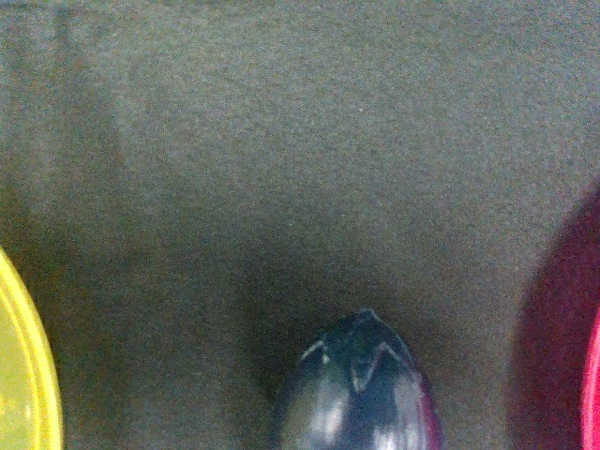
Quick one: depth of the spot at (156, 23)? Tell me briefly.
The spot at (156, 23) has a depth from the camera of 161 millimeters.
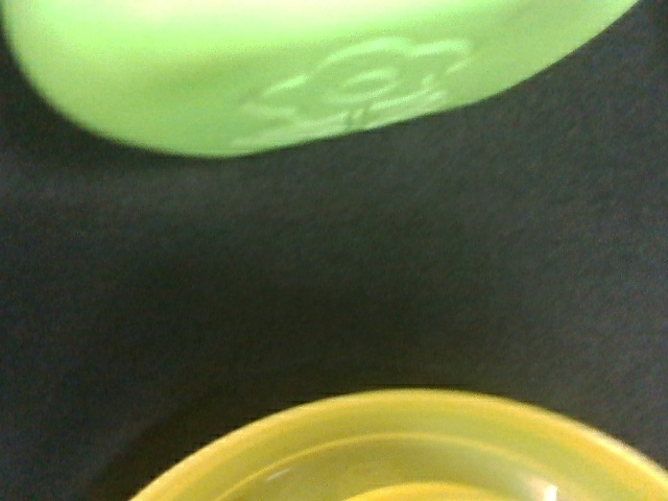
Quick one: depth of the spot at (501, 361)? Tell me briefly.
The spot at (501, 361) has a depth from the camera of 159 millimeters.
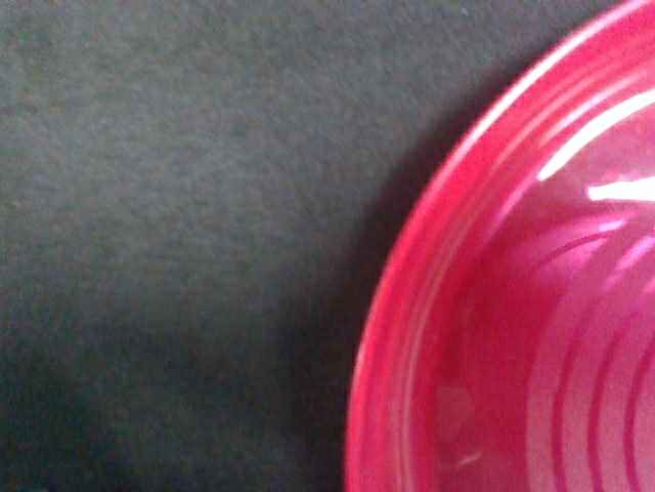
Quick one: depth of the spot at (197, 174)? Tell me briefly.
The spot at (197, 174) has a depth from the camera of 129 millimeters.
